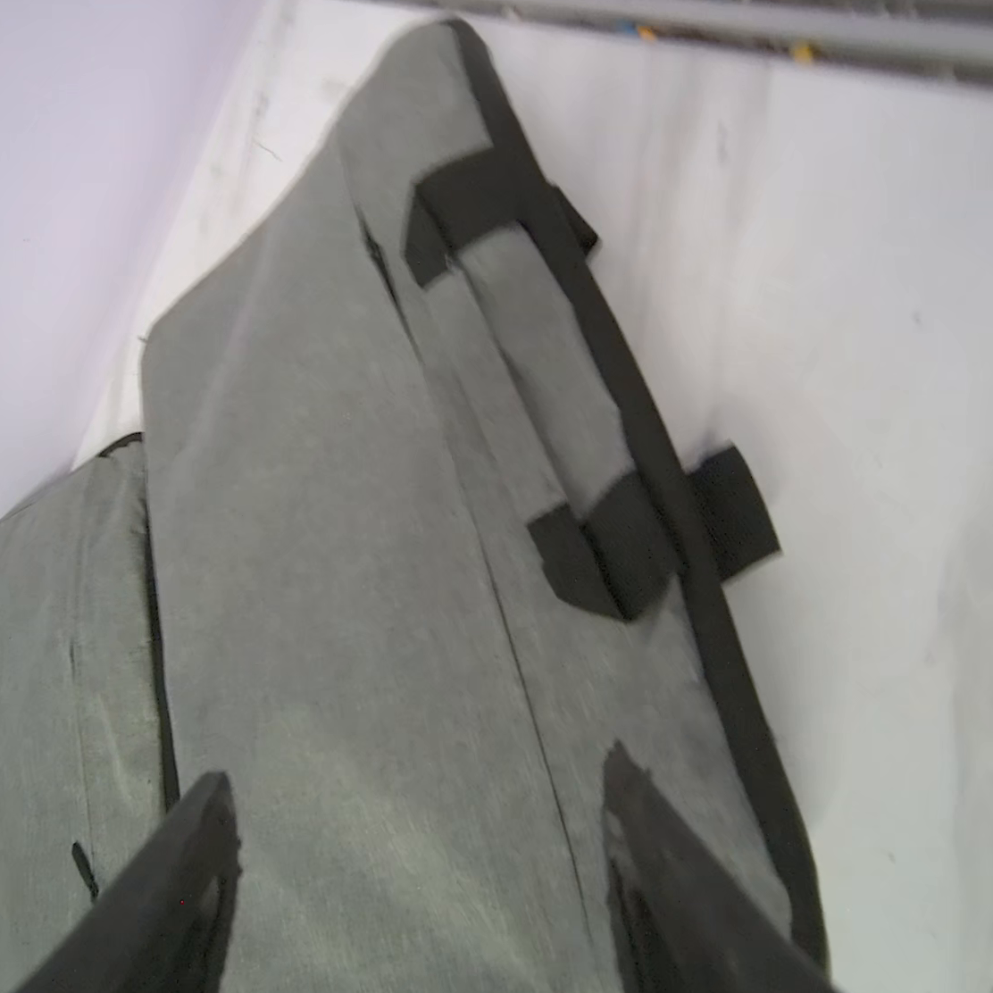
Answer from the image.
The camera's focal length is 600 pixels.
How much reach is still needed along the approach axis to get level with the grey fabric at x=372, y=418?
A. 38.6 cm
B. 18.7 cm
B.
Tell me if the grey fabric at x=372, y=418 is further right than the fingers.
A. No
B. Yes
A.
